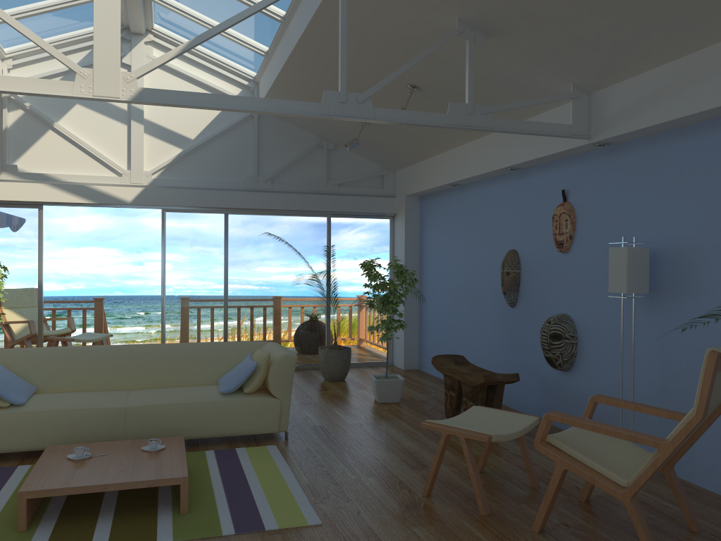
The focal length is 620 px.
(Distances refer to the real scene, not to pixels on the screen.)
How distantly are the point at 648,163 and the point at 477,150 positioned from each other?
82.6 inches

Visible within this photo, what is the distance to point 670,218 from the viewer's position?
157 inches

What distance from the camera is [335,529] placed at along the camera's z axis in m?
3.12

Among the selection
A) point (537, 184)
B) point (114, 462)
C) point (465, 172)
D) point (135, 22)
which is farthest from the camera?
point (135, 22)

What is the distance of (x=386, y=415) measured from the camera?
18.0 ft

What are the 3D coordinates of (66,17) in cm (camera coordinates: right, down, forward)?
(-305, -263, 648)

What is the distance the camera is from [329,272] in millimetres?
7323

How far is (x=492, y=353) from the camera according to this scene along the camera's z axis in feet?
20.2

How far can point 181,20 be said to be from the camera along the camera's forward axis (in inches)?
265

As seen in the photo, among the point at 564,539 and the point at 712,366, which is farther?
the point at 564,539

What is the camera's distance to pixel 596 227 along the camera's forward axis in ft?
15.4

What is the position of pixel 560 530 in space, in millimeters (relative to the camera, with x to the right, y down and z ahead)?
(1004, 1301, 3130)

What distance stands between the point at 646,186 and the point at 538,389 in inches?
80.2

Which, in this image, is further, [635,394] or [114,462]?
[635,394]

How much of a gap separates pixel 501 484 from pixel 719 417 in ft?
4.33

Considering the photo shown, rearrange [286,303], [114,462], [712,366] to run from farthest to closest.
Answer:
[286,303] > [114,462] > [712,366]

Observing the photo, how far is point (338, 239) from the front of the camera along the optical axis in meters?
8.06

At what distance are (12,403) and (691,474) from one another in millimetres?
4395

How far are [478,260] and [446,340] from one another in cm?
117

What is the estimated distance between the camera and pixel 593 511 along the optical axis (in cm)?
338

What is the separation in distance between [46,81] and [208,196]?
4.06 metres

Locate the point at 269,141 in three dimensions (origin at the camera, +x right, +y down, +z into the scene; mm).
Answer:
(-1134, -1598, 7765)

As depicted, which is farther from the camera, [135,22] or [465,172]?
[135,22]
